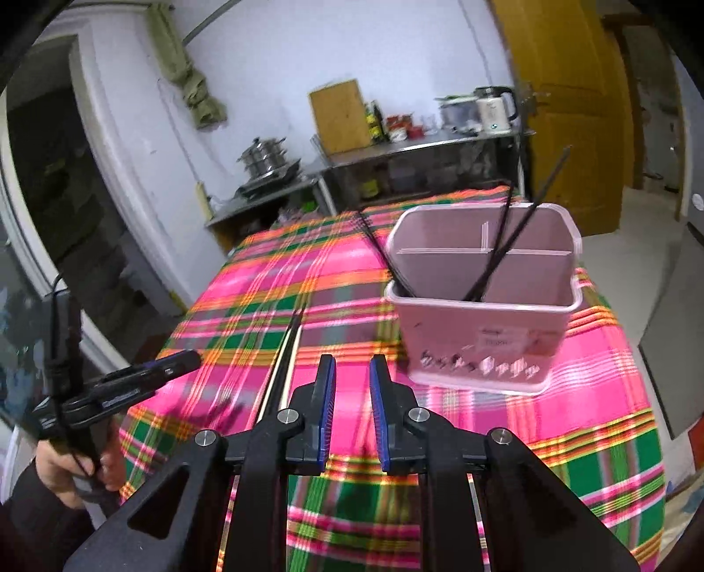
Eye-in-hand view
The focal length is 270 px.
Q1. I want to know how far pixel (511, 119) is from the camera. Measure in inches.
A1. I'd say 35.3 inches.

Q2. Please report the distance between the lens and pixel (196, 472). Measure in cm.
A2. That's 5.0 centimeters.

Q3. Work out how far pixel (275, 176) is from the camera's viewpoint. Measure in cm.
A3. I'd estimate 125.5 centimeters.

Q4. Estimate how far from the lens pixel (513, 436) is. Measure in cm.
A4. Looks like 6.5 centimeters.

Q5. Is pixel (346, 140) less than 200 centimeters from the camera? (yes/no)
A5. Yes.

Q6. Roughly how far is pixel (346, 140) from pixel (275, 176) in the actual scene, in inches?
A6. It's about 19.5 inches.

